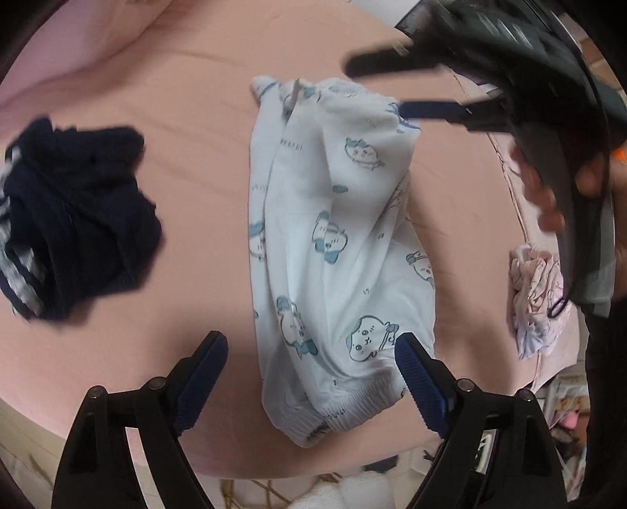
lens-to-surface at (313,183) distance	6.4 inches
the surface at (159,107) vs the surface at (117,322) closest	the surface at (117,322)
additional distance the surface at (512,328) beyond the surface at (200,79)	6.2 inches
